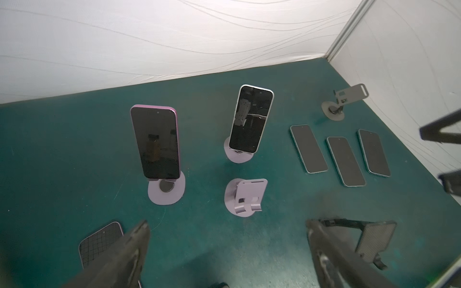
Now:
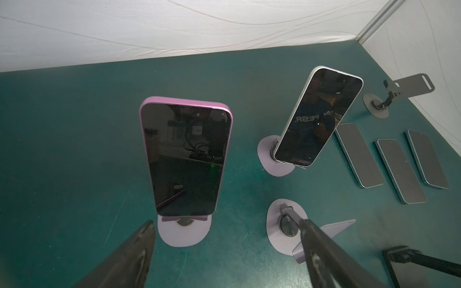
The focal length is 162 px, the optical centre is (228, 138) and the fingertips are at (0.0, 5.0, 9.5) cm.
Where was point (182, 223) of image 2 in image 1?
[164, 190]
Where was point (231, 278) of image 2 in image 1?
[195, 227]
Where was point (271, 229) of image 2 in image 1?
[227, 198]
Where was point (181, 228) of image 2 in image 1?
[162, 193]
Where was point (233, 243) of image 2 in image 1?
[198, 206]
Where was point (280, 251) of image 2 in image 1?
[233, 213]
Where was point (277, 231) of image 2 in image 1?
[232, 199]
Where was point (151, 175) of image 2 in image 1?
[140, 158]
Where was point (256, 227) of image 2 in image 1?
[216, 196]
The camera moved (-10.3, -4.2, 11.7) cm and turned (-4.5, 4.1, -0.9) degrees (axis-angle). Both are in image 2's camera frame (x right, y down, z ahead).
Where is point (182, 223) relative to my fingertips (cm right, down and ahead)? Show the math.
Match in image 1: (164, 190)
Lens distortion: small
Corrected for the turn = (164, 190) rotated by (4.5, -4.1, 0.9) degrees = (151, 177)
Parallax in y = 177 − 223 = -46 px
Pixels from centre = 177 − 138 = 39 px
Depth = (focal length × move down − pixels from centre × move ahead) / parallax = (162 × (-4.2) − 39 × 11.7) / (-46) = (-680.4 − 456.3) / (-46) = -1136.7 / (-46) = 24.7 cm
Right of the camera ≈ -6.9 cm
Down from the camera ≈ 12.2 cm
From the fingertips = (right, down, depth) − fingertips = (-6.9, 12.2, 24.7) − (0.0, 5.0, 9.5) = (-6.9, 7.2, 15.2) cm
Between the fingers? no
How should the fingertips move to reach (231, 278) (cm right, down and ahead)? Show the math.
Match in image 1: (195, 227)
Lens distortion: small
Corrected for the turn = (195, 227) rotated by (4.5, -4.1, 0.9) degrees = (183, 212)
Parallax in y = 212 − 278 = -66 px
Pixels from centre = 212 − 138 = 74 px
Depth = (focal length × move down − pixels from centre × move ahead) / parallax = (162 × (-4.2) − 74 × 11.7) / (-66) = (-680.4 − 865.8) / (-66) = -1546.2 / (-66) = 23.4 cm
Right of the camera ≈ 0.6 cm
Down from the camera ≈ 18.9 cm
From the fingertips = (right, down, depth) − fingertips = (0.6, 18.9, 23.4) − (0.0, 5.0, 9.5) = (0.6, 13.9, 13.9) cm
Between the fingers? no
